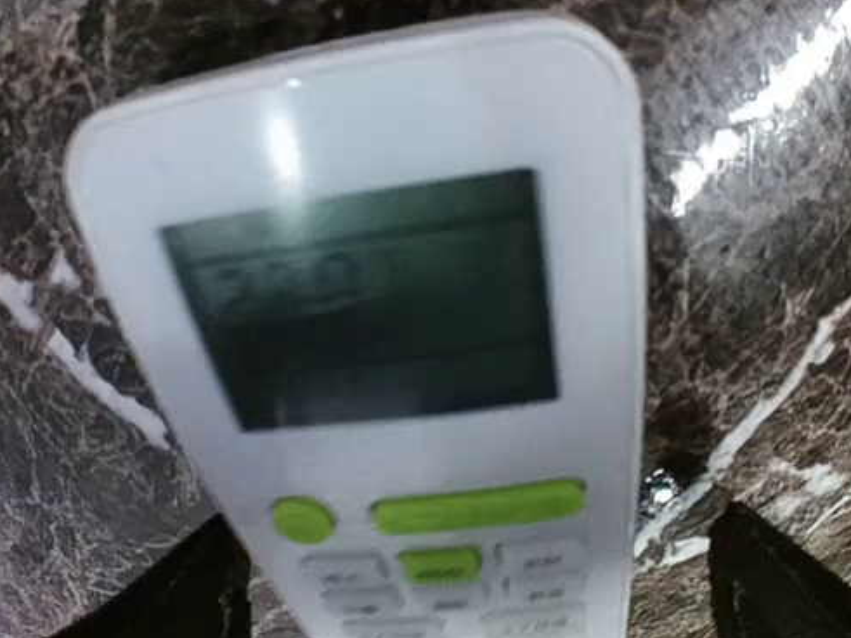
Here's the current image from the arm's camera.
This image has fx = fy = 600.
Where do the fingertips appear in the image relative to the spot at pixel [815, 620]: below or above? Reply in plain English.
In the image, the fingertips are above the spot at pixel [815, 620].
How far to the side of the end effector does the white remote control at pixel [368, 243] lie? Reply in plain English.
The side-to-side move that centers the gripper on the white remote control at pixel [368, 243] is 0.011 m to the left.
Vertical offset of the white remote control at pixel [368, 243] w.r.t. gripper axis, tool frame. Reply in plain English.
According to the wrist camera, the white remote control at pixel [368, 243] sits relative to the claw's center line at 0.065 m up.
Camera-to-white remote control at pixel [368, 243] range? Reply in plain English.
In camera coordinates, the white remote control at pixel [368, 243] has a depth of 0.053 m.
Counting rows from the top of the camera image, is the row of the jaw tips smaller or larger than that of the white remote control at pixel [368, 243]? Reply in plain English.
The row number is larger for the jaw tips.
